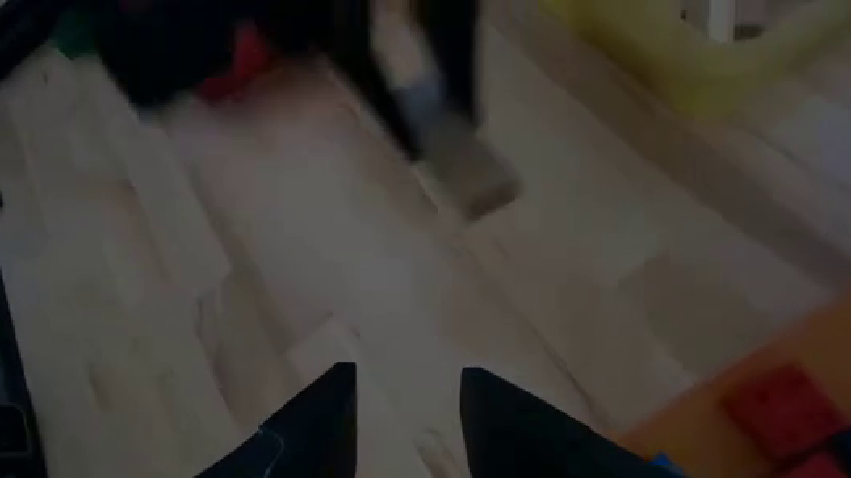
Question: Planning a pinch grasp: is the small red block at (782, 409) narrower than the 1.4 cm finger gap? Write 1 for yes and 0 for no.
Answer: 0

